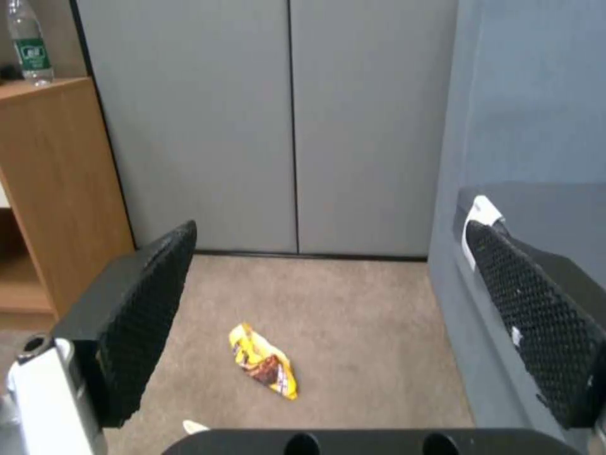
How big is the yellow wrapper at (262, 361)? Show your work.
Actual size ≈ 18.8 cm
Edge pixels: (229, 334), (296, 388)
Size in the image = √((296 - 229)² + (388 - 334)²) = 86 px
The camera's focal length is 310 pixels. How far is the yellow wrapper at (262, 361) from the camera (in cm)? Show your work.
Depth = focal length · actual size / size in the image = 310 · 18.8 / 86 = 67.8 cm
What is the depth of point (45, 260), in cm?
69.6
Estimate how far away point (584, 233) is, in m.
0.409
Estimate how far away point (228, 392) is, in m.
0.636
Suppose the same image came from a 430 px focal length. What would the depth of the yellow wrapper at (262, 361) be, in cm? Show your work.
Depth = focal length · actual size / size in the image = 430 · 18.8 / 86 = 94.0 cm
